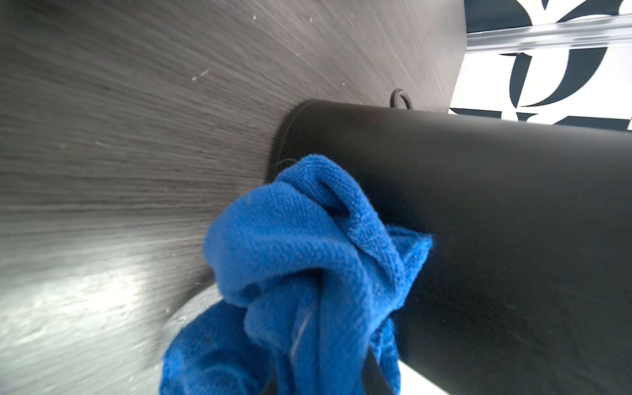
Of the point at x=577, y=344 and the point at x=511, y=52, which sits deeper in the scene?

The point at x=511, y=52.

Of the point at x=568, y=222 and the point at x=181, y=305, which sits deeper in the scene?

The point at x=181, y=305.

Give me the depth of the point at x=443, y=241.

3.4 in.

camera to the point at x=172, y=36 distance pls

3.6 in.

